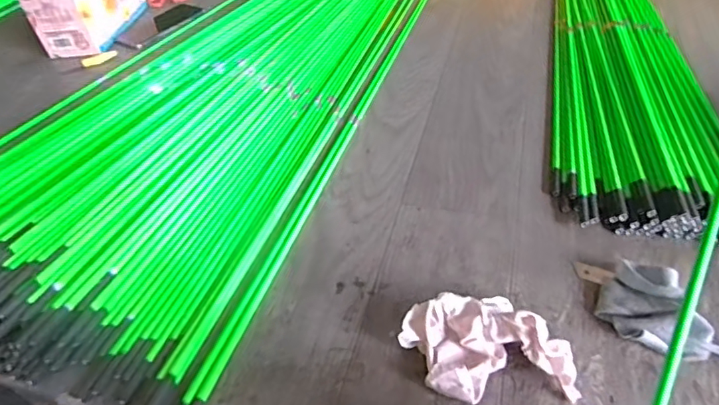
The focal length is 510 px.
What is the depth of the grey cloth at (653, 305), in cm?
42.4
